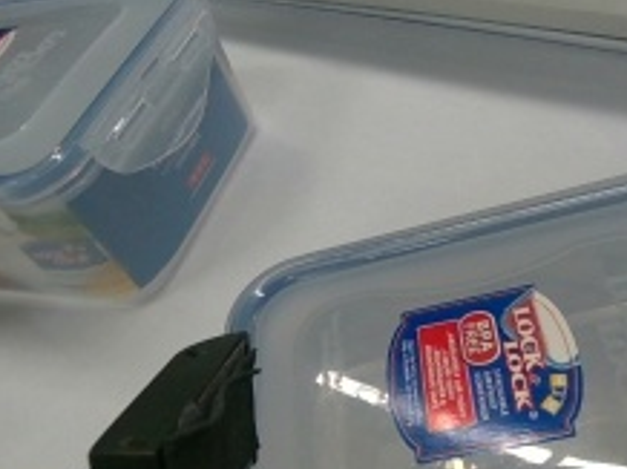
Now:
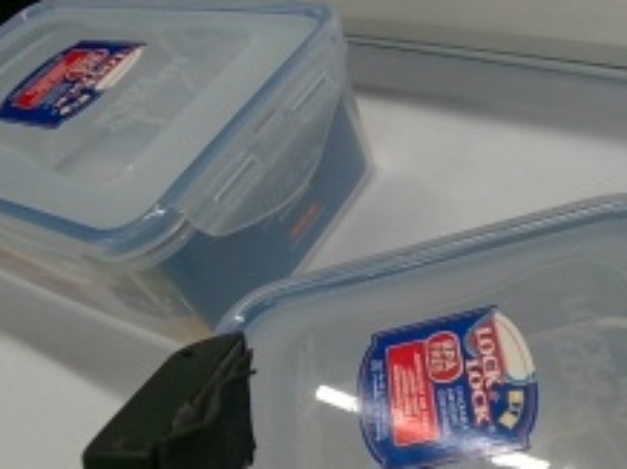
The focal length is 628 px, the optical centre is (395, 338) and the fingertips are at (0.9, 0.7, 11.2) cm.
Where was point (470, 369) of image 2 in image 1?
[508, 351]
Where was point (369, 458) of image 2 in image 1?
[401, 444]
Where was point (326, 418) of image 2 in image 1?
[351, 402]
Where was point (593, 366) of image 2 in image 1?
out of view
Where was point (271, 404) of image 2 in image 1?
[291, 388]
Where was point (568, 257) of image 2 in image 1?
[609, 235]
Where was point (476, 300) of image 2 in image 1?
[510, 279]
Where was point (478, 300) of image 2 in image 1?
[513, 279]
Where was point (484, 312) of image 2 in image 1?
[520, 291]
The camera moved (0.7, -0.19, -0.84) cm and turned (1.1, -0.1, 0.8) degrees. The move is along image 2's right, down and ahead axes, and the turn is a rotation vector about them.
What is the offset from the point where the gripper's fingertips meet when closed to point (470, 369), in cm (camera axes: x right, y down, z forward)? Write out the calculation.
In image 1: (508, 351)
Lens distortion: small
Corrected for the turn = (508, 351) rotated by (-1.1, 0.1, -0.8) degrees = (509, 361)
Parallax in x = 509 - 470 = 39 px
Pixels from centre = 509 - 395 = 114 px
Depth = (focal length * move right - pixels from centre * move ahead) / parallax = (628 * 0.7 - 114 * (-0.84)) / 39 = (439.6 - (-95.76)) / 39 = 535.36 / 39 = 13.7 cm
Right of the camera = (x - centre x) * depth / focal length = (470 - 395) * 13.7 / 628 = 1.6 cm
Down from the camera = (y - centre y) * depth / focal length = (369 - 338) * 13.7 / 628 = 0.7 cm
Offset = (right, down, depth) - fingertips = (1.6, 0.7, 13.7) - (0.9, 0.7, 11.2) = (0.7, 0.0, 2.5) cm
Would closing now pinch that exact spot? no
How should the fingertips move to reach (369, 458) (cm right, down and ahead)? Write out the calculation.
In image 1: (401, 444)
Lens distortion: small
Corrected for the turn = (401, 444) rotated by (-1.1, 0.1, -0.8) degrees = (404, 456)
Parallax in x = 404 - 369 = 35 px
Pixels from centre = 404 - 395 = 9 px
Depth = (focal length * move right - pixels from centre * move ahead) / parallax = (628 * 0.7 - 9 * (-0.84)) / 35 = (439.6 - (-7.56)) / 35 = 447.16 / 35 = 12.8 cm
Right of the camera = (x - centre x) * depth / focal length = (369 - 395) * 12.8 / 628 = -0.5 cm
Down from the camera = (y - centre y) * depth / focal length = (458 - 338) * 12.8 / 628 = 2.4 cm
Offset = (right, down, depth) - fingertips = (-0.5, 2.4, 12.8) - (0.9, 0.7, 11.2) = (-1.4, 1.7, 1.6) cm
Would closing now pinch that exact spot? no
